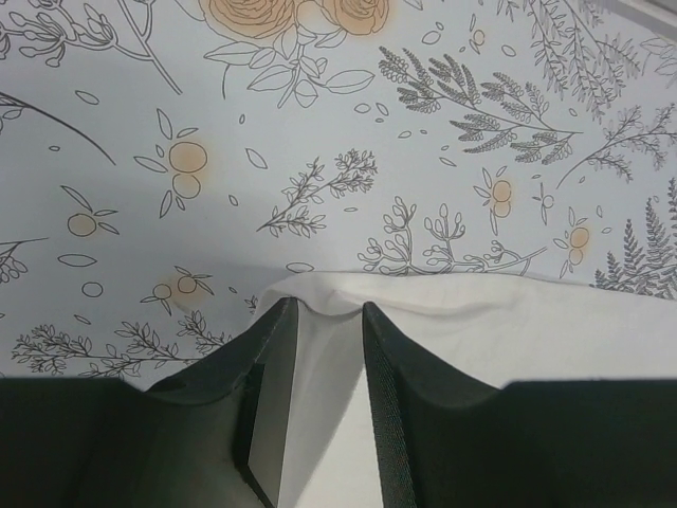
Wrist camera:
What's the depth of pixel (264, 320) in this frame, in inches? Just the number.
4.6
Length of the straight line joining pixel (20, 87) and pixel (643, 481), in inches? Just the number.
6.6
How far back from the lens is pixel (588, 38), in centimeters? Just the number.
19.2
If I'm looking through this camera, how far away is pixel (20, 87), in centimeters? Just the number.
12.7
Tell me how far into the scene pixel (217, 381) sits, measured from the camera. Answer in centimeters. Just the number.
7.5
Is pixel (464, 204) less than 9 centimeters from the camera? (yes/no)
No.
